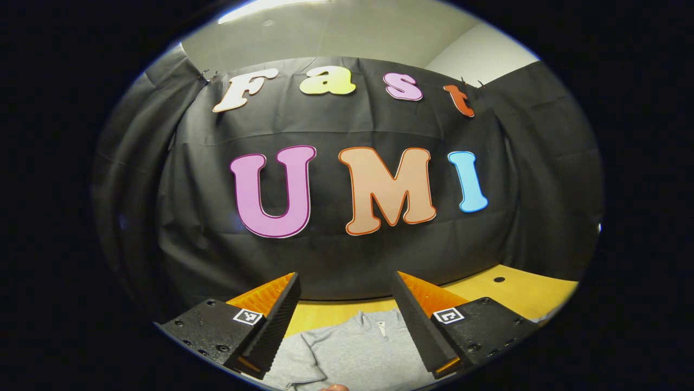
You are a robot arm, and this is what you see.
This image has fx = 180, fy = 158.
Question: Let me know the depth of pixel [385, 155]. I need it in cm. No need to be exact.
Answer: 57cm

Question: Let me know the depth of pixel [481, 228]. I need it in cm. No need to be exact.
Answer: 56cm

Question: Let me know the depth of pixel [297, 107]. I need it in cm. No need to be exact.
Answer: 56cm

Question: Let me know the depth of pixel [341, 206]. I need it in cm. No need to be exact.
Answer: 54cm

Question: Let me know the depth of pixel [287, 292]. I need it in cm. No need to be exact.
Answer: 10cm

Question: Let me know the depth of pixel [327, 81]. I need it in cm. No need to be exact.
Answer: 58cm

